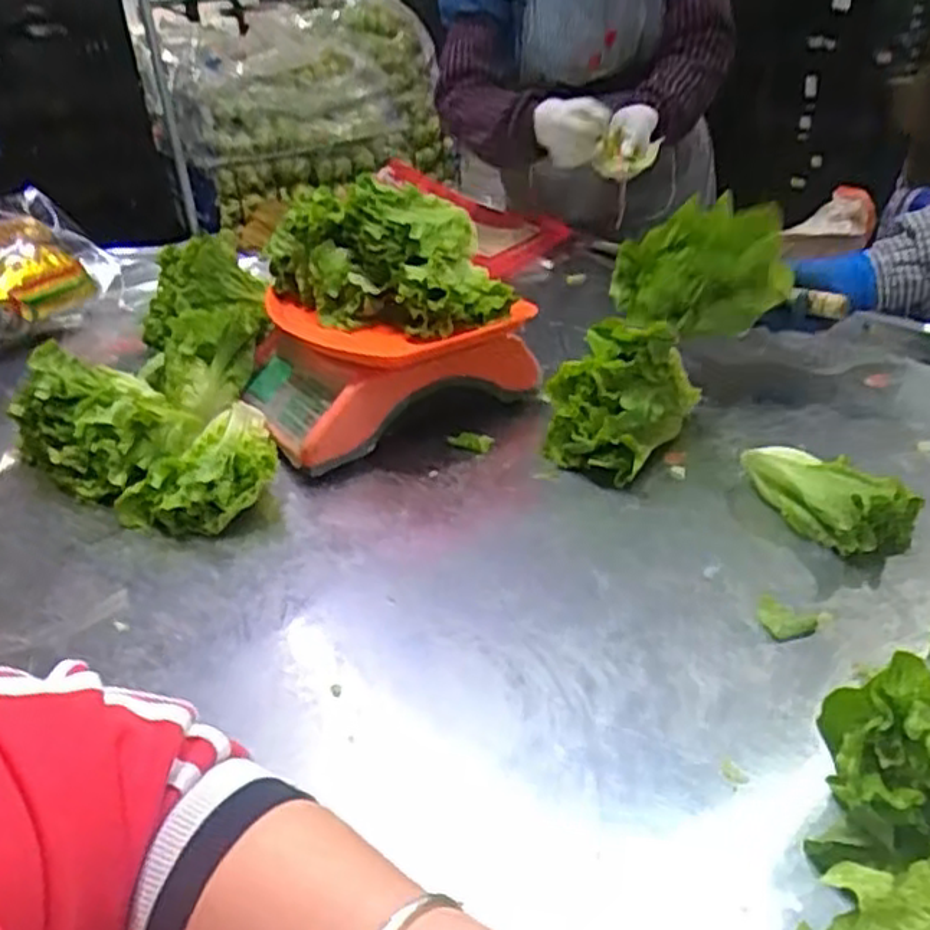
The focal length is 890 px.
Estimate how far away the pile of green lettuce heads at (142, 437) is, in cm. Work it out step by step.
Edge pixels: (10, 405), (267, 489)
Actual span ≈ 28.5 cm
Span in pixels = sqrt((267 - 10)^2 + (489 - 405)^2) = 270 px
Depth = focal length * actual span / span in pixels = 890 * 28.5 / 270 = 93.9 cm
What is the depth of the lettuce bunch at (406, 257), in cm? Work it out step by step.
Edge pixels: (266, 251), (513, 288)
Actual span ≈ 27.6 cm
Span in pixels = sqrt((513 - 266)^2 + (288 - 251)^2) = 250 px
Depth = focal length * actual span / span in pixels = 890 * 27.6 / 250 = 98.3 cm
